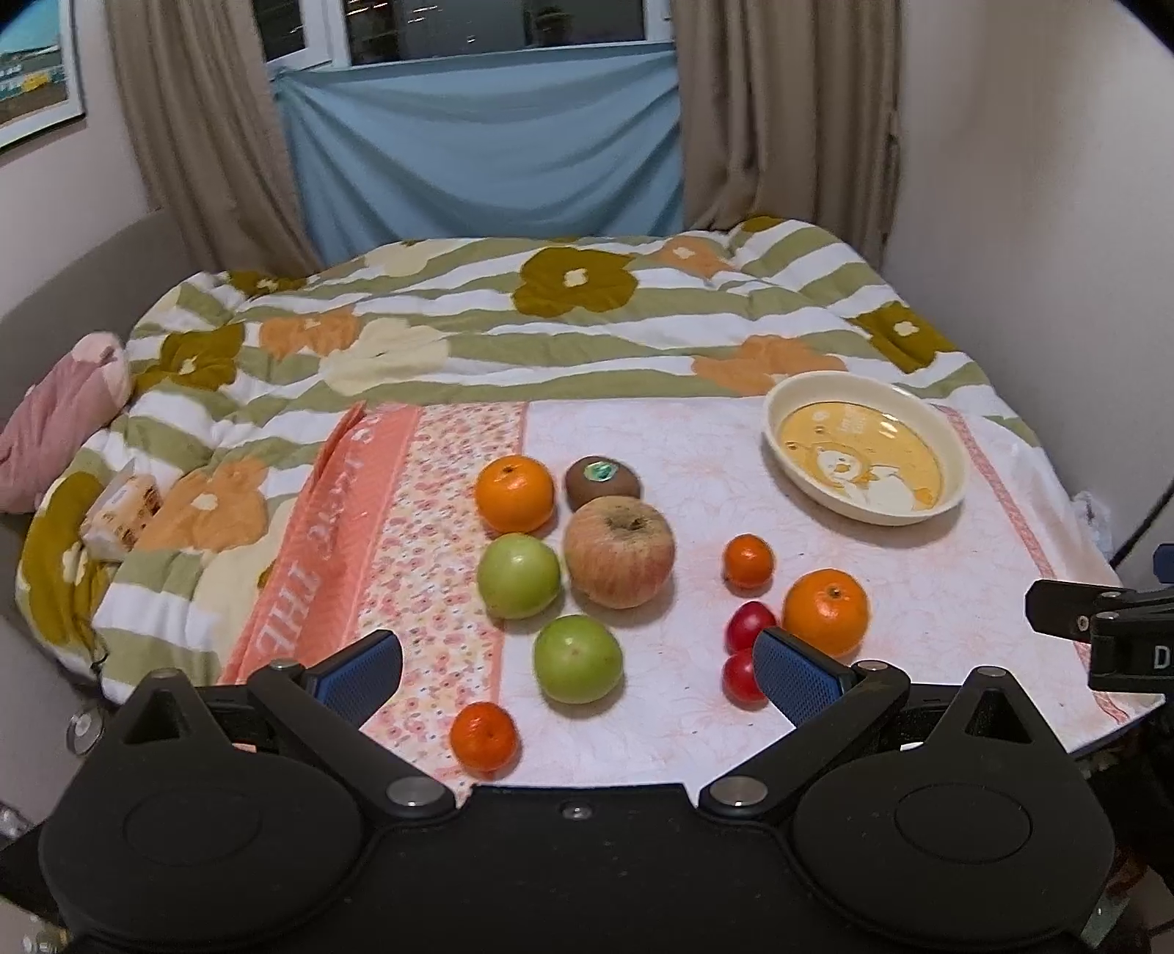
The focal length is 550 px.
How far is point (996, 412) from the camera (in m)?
0.713
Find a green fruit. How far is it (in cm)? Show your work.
Location: (577, 660)
Endpoints: (533, 660), (623, 660)
Apparent size = 623 - 533 = 90 px
True size ≈ 5.1 cm
Distance = focal length × true size / apparent size = 550 × 5.1 / 90 = 31.2 cm
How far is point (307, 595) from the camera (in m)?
0.346
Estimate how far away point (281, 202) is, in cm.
122.5
